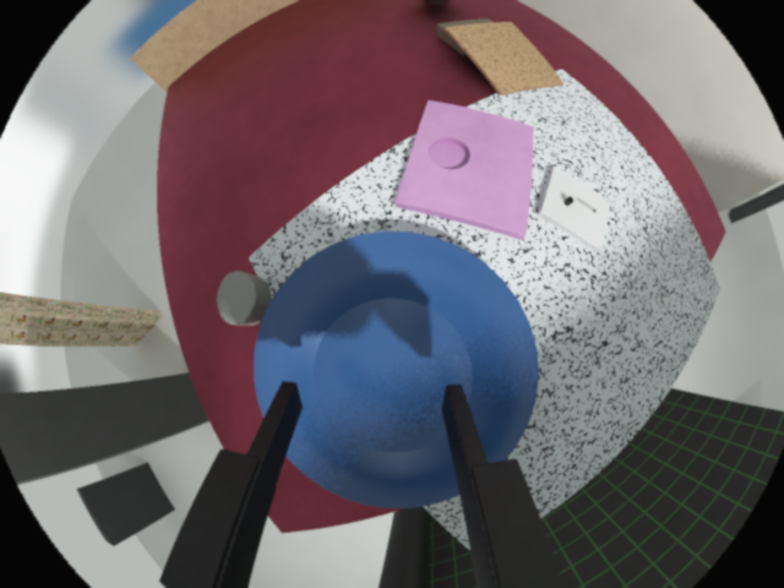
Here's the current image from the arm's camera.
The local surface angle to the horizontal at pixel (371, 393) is 0 deg.
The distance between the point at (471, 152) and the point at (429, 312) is 13cm.
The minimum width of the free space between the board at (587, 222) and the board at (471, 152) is 1cm.
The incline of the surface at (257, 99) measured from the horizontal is 0 deg.
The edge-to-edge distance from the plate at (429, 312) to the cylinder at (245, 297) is 1cm.
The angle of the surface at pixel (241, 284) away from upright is 90 deg.
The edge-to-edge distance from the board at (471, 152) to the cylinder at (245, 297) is 12cm.
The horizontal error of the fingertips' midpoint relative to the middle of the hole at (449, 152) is 19cm.
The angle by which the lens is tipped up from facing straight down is 9 deg.
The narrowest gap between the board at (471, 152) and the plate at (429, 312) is 3cm.
